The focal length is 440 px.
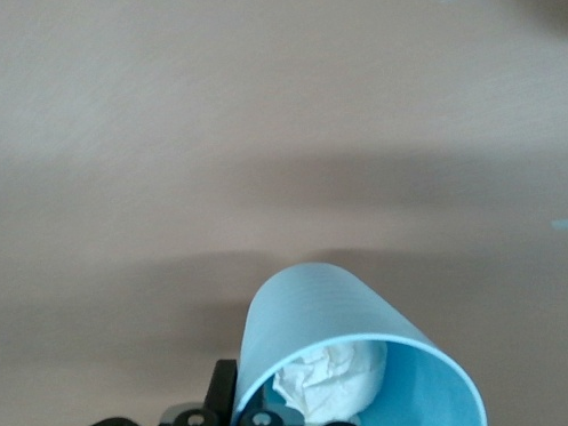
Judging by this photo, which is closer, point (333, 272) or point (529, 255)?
point (333, 272)

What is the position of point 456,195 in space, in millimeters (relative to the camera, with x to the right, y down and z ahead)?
(91, -9, 239)

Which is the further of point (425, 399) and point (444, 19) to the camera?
point (444, 19)

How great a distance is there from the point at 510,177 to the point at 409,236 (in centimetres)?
6.1

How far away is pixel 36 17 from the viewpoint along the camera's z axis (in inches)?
8.36

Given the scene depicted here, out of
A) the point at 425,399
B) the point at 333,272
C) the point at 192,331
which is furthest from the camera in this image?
the point at 192,331

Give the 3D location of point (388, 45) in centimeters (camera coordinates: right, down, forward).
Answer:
(5.1, -8.3, 22.5)

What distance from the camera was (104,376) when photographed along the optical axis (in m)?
0.24

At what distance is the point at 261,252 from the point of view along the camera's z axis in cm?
23.8

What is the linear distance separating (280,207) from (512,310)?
0.14 m

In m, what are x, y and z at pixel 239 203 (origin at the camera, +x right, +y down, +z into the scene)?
(-0.024, -0.005, 0.233)

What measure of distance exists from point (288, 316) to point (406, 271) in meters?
0.11

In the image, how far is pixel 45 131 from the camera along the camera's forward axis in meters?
0.22

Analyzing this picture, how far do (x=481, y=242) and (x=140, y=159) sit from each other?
0.616 ft

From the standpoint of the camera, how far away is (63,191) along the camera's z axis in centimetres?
22.6

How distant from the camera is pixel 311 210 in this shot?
236 millimetres

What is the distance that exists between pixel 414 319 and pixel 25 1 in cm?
25.7

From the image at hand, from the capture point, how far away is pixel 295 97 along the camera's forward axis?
0.23 m

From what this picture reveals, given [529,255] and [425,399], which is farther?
[529,255]

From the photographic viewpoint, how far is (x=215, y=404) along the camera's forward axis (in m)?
0.13

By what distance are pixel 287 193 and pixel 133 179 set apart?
80 millimetres

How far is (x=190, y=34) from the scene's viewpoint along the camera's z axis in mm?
218

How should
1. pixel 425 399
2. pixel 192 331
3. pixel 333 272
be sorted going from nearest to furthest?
pixel 425 399
pixel 333 272
pixel 192 331
